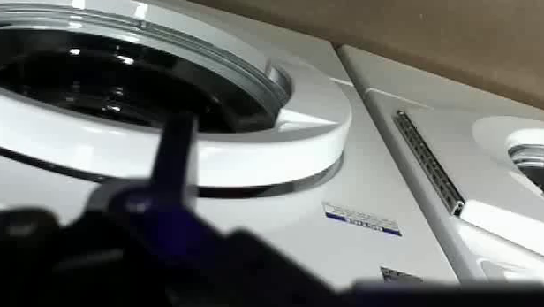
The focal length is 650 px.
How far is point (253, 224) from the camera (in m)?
0.539
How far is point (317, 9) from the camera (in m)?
1.281
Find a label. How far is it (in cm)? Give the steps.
Location: (338, 212)
Edges: (324, 209), (399, 229)
Span in pixels = sqrt((399 - 324)^2 + (229 - 209)^2) = 78 px
True span: about 7.5 cm
Distance from the camera = focal length * true span / span in pixels = 650 * 7.5 / 78 = 62.5 cm
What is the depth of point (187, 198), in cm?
13.0
